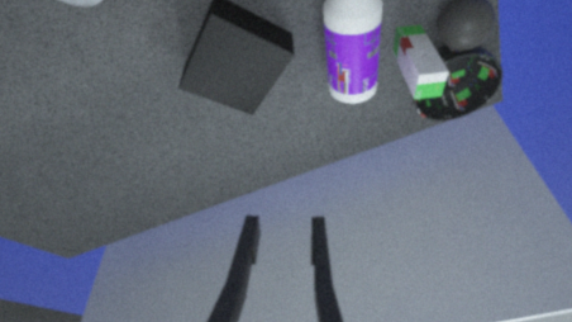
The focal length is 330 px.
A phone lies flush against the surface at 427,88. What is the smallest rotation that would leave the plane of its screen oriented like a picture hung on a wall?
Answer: about 90 deg
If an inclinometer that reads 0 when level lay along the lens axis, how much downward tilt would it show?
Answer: about 38 deg
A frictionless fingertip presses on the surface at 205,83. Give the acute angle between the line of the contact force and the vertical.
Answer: about 0 deg
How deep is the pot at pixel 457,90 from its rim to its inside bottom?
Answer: about 48 mm
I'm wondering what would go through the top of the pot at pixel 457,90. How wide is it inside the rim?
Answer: about 121 mm
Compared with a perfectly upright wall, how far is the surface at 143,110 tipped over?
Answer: about 90 deg
